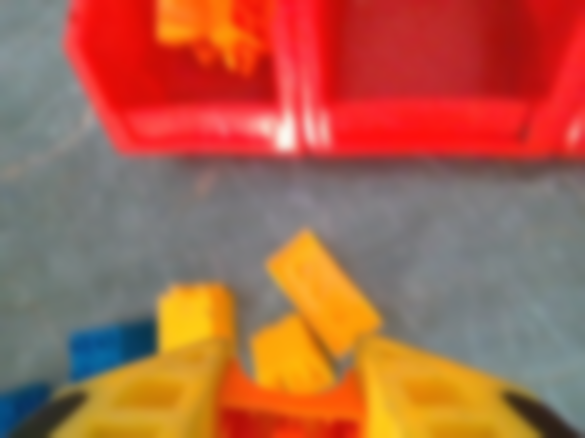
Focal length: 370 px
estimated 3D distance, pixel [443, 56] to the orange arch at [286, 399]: 0.21 m.
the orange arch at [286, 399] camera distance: 0.09 m.
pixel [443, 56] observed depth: 0.22 m.
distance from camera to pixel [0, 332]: 0.26 m.
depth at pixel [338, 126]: 0.19 m.
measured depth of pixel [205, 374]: 0.07 m.
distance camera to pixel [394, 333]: 0.20 m.
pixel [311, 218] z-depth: 0.23 m.
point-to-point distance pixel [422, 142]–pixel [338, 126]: 0.04 m.
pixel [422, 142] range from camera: 0.18 m.
